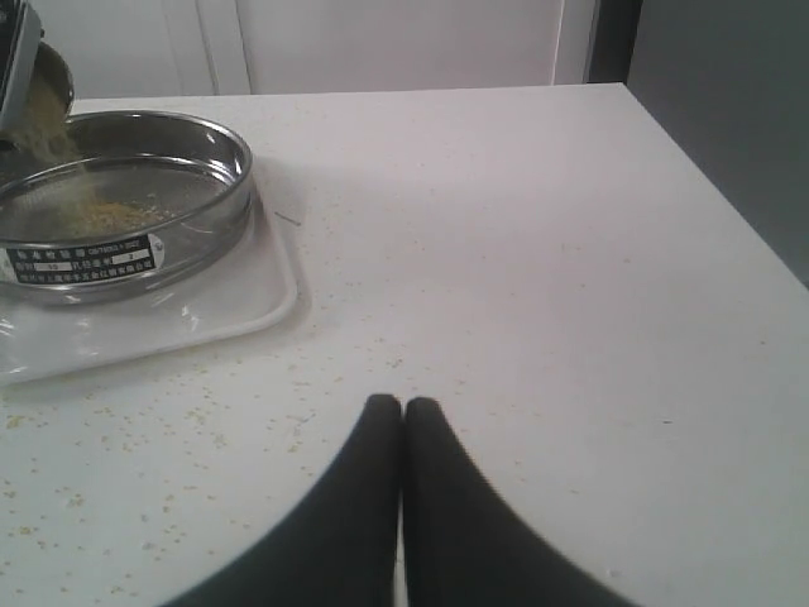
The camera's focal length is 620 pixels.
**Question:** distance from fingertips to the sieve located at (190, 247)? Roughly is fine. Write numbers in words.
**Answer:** Three hundred six millimetres

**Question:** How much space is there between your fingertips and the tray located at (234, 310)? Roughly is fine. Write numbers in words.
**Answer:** Two hundred ninety-one millimetres

